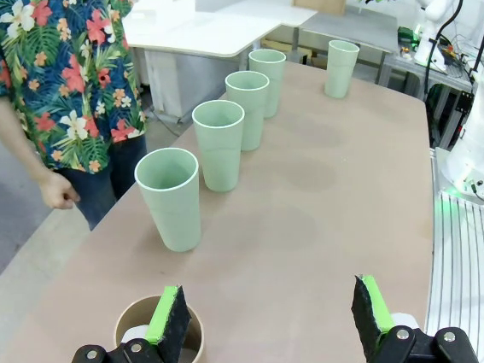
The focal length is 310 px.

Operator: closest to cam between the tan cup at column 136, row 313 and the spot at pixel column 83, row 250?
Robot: the tan cup at column 136, row 313
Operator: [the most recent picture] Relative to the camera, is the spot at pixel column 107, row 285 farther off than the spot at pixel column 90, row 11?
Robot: nope
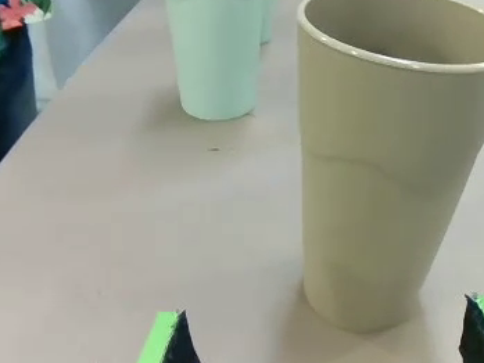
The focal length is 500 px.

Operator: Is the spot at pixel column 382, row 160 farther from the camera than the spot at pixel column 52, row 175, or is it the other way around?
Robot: the spot at pixel column 52, row 175
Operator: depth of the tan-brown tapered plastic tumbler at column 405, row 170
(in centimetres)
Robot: 17.0 centimetres
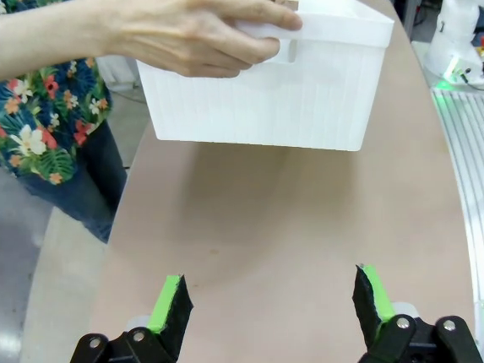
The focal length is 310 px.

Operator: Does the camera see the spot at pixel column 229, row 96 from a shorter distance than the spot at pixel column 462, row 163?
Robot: yep
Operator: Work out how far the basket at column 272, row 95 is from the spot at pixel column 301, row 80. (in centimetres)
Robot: 3.7 centimetres
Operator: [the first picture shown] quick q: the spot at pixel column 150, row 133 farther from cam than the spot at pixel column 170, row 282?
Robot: yep
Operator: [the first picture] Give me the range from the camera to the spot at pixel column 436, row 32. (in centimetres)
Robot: 152.2 centimetres
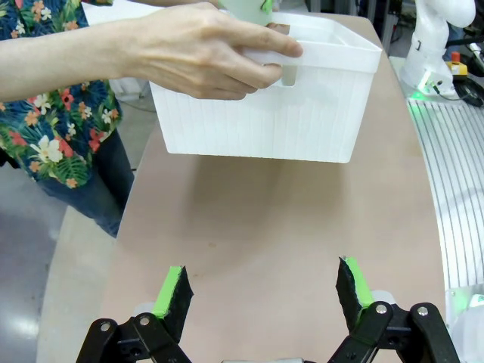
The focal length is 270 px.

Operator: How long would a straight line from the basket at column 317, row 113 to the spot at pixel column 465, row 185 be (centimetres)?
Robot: 59.9 centimetres
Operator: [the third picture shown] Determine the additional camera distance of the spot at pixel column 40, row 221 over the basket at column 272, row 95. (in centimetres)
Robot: 136.5 centimetres
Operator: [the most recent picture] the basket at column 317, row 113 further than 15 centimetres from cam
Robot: yep
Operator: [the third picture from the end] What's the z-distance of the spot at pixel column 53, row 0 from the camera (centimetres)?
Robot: 209.8 centimetres
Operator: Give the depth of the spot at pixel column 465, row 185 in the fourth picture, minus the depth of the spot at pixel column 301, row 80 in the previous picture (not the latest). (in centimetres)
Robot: 27.7 centimetres
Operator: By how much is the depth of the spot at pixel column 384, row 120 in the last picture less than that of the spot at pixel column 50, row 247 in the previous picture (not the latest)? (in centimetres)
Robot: 102.9 centimetres
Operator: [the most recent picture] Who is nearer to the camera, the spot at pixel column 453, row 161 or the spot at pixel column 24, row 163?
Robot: the spot at pixel column 24, row 163
